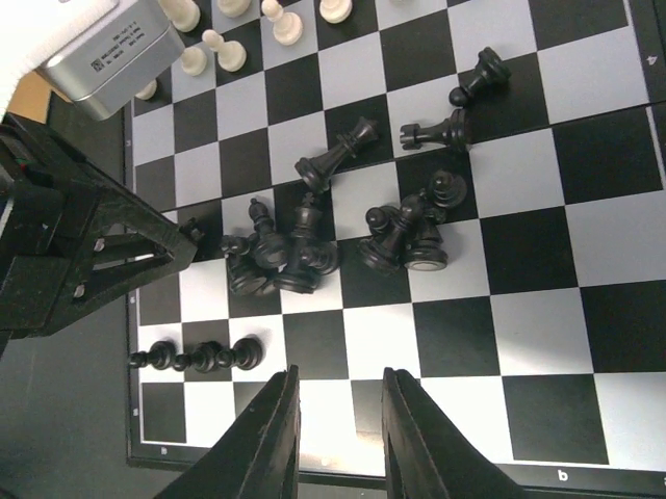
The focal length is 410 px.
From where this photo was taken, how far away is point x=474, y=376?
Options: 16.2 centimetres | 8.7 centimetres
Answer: 16.2 centimetres
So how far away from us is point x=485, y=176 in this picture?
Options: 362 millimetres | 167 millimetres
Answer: 167 millimetres
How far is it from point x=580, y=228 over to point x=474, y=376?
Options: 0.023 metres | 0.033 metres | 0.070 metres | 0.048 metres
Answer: 0.070 metres
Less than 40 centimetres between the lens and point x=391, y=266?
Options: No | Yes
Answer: Yes
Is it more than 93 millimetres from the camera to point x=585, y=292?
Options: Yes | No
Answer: Yes
